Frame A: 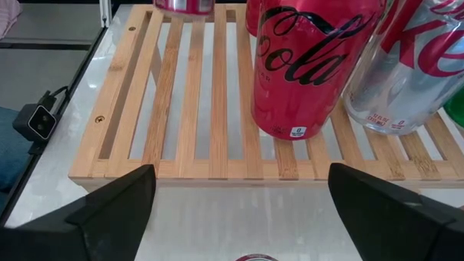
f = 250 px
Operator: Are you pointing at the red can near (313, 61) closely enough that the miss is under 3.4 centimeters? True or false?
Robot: false
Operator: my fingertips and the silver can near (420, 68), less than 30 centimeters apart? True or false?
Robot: true
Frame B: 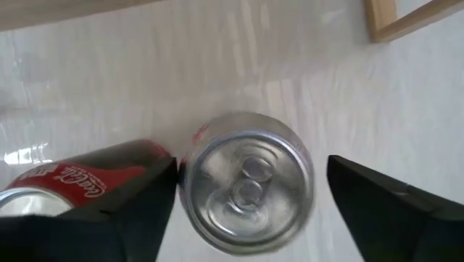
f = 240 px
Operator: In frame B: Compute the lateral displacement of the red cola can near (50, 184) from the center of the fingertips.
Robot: left by 8.6 centimeters
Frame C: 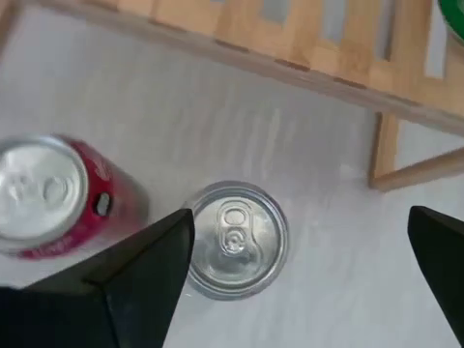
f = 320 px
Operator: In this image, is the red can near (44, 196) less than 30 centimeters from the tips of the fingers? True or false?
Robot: true
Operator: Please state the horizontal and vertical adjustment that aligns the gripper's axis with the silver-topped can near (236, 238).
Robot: left by 2.7 centimeters, then down by 3.0 centimeters
